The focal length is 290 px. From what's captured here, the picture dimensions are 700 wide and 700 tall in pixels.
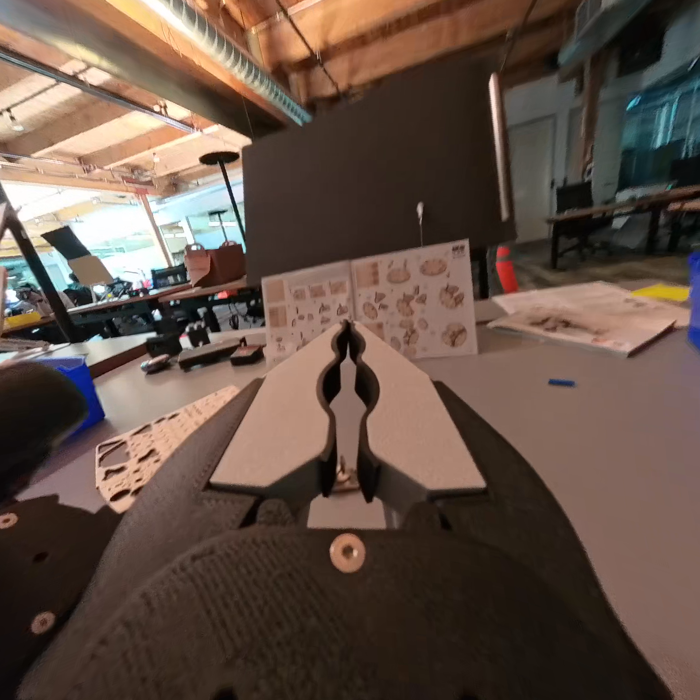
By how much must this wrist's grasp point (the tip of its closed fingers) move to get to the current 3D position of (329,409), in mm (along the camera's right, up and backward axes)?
(-6, -31, 69)

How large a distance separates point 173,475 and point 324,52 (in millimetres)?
5869

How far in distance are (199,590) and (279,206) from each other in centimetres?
59.5

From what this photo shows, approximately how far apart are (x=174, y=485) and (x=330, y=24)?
5062 mm

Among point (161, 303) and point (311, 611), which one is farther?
point (161, 303)

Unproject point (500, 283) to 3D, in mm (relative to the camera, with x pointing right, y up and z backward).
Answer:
(1240, 549, -2421)

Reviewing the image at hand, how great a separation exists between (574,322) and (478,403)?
0.265 meters

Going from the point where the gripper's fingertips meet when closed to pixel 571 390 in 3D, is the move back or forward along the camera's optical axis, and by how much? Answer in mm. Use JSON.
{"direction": "forward", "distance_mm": 160}

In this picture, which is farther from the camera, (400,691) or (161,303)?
(161,303)

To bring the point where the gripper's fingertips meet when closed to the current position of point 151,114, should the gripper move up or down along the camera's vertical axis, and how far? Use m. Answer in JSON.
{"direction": "up", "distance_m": 3.193}

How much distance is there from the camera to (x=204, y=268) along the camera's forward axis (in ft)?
7.317

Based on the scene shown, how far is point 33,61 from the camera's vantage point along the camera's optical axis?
285.7 cm

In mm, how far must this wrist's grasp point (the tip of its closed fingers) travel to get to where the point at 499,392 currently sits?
259

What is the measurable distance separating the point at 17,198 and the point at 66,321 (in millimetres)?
5788

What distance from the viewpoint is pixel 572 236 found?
379.7 centimetres

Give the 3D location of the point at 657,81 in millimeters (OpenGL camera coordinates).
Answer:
(4763, 4158, -4554)

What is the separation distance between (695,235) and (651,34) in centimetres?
324.5

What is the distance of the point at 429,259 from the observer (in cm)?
44.7

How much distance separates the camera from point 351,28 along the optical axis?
3391mm

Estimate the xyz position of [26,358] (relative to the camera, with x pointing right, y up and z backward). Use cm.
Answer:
(-109.8, -2.8, -99.8)

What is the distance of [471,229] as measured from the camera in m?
0.444

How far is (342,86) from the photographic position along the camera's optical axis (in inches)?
177.74

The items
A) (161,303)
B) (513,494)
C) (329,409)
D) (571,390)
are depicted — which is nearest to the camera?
(513,494)

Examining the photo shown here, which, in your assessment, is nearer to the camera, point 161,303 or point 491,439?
point 491,439

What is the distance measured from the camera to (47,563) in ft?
0.368

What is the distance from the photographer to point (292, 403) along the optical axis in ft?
0.281

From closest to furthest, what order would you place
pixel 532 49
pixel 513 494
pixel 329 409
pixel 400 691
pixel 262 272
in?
1. pixel 400 691
2. pixel 513 494
3. pixel 329 409
4. pixel 262 272
5. pixel 532 49
